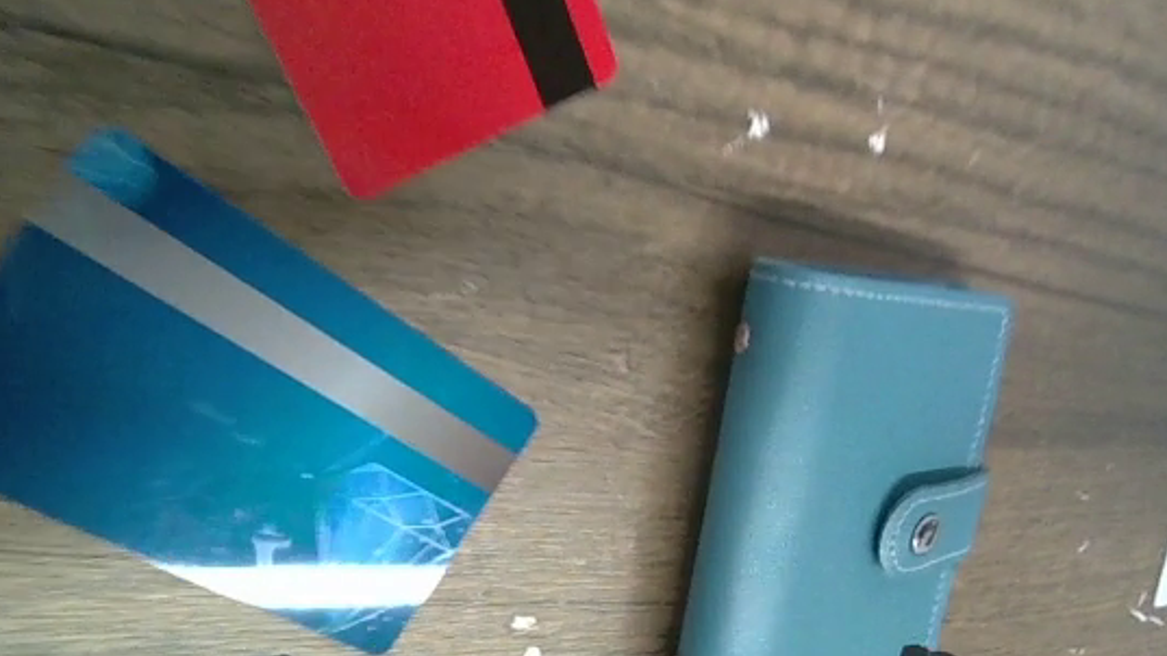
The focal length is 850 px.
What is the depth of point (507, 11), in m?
0.141
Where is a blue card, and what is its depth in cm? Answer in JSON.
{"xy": [157, 376], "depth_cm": 12.9}
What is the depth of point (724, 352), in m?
0.179
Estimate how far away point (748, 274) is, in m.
0.177
